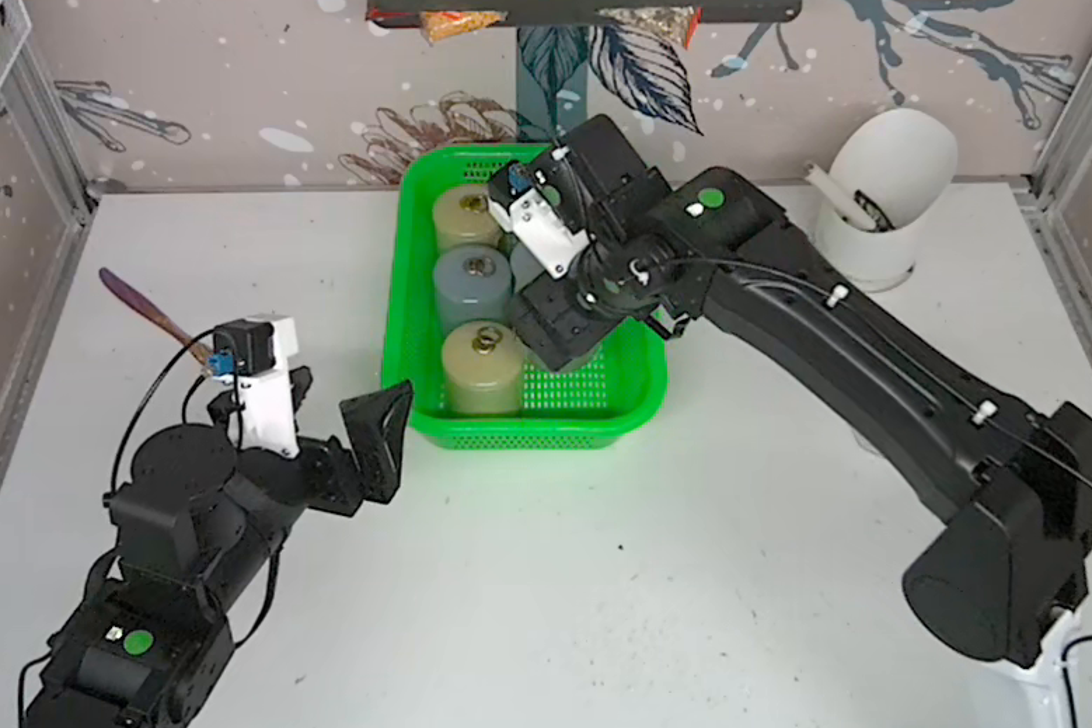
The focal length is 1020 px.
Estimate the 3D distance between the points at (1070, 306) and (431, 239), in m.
0.71
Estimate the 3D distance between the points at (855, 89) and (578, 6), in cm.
44.9
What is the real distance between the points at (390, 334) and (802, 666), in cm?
47.0
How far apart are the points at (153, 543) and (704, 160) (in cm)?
87.0
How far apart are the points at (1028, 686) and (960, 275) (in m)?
0.67
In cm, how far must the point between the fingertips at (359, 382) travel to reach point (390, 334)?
21.9
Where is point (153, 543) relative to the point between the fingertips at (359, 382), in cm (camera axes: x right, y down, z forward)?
-7.9, 6.4, -21.2
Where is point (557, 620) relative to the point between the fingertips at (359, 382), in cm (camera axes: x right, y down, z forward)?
15.3, 22.4, 13.5
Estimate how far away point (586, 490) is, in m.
0.97
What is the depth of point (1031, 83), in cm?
120.2
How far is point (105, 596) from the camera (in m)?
0.59
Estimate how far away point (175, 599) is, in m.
0.58
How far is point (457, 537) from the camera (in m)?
0.94
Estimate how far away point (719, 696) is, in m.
0.85
